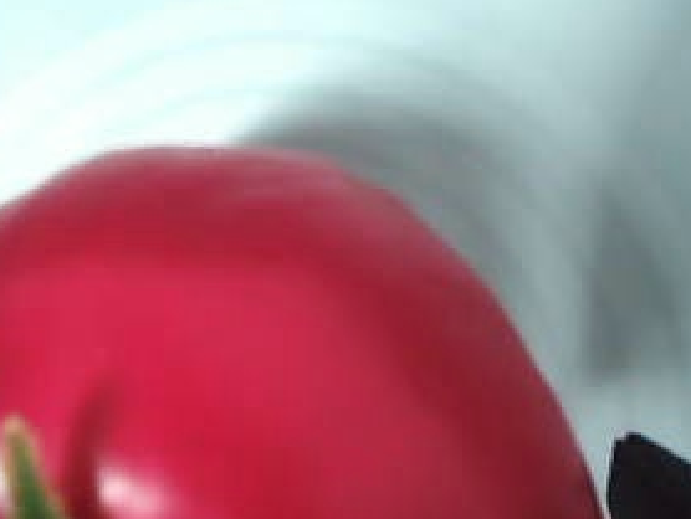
For the log: distance between the tomato at column 205, row 433 and the point at column 135, row 242? [cm]
Answer:
1.6
How far back from the lens is the tomato at column 205, row 433? [cm]
Answer:
7.7
distance from camera to the point at column 503, row 1? [cm]
Answer:
13.9
